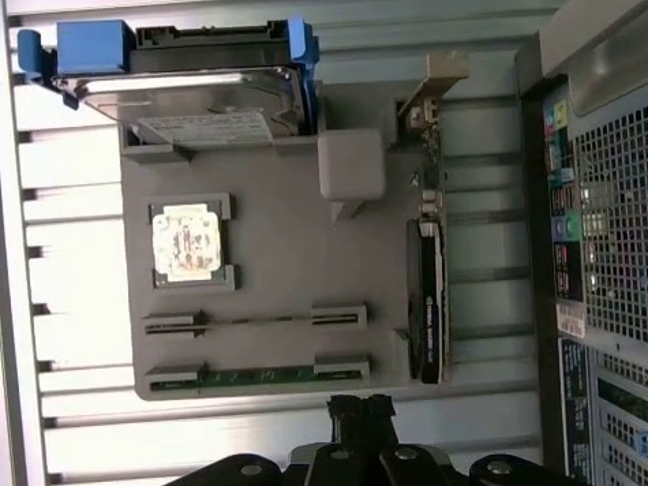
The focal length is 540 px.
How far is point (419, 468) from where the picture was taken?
0.335 feet

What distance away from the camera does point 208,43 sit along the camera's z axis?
216 mm

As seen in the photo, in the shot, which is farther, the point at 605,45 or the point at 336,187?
the point at 605,45

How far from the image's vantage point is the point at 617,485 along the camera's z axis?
0.32 meters

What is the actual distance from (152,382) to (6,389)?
11.8 cm

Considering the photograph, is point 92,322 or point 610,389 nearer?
point 610,389

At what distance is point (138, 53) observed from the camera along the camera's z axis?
0.713 ft

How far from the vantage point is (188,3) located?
37.4cm

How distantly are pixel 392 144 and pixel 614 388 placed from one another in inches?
8.01

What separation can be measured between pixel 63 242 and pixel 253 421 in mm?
181

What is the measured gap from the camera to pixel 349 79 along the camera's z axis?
37.2 centimetres

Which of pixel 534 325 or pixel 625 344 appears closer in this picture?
pixel 625 344

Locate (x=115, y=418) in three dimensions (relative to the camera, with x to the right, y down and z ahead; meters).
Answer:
(-0.146, 0.123, 0.374)

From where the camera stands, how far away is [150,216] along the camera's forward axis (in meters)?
0.35

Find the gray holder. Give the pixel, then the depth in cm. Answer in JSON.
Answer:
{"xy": [293, 234], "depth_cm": 36.1}

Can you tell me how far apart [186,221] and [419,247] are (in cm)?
15.3

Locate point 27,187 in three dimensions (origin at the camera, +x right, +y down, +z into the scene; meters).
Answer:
(-0.205, -0.038, 0.374)

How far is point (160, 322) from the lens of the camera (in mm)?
341
